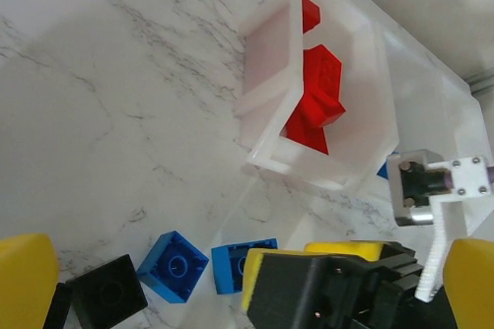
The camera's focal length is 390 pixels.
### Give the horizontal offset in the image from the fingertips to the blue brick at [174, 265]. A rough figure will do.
left by 5 centimeters

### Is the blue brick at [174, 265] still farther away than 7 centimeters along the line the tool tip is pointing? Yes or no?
yes

